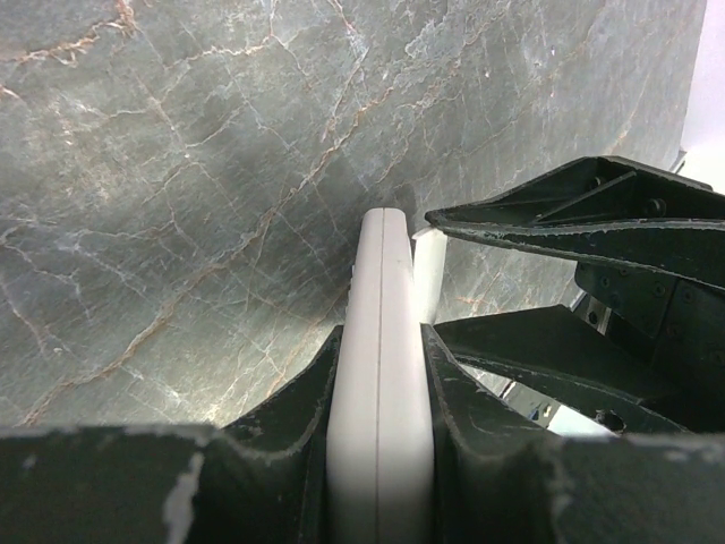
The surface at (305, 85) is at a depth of 15.2 centimeters.
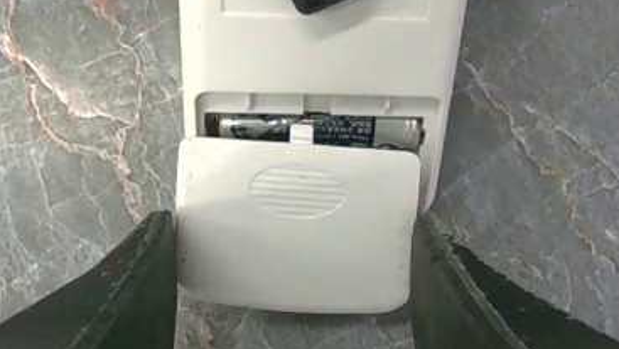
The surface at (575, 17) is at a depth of 18.2 centimeters.
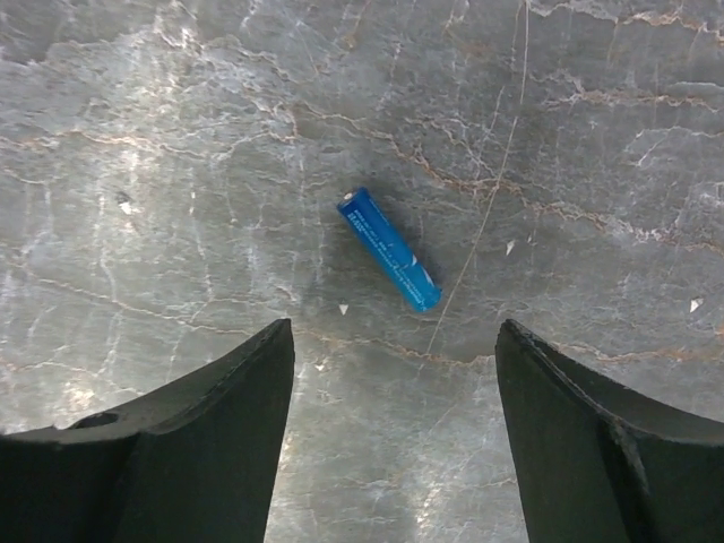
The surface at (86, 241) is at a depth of 15.4 centimeters.
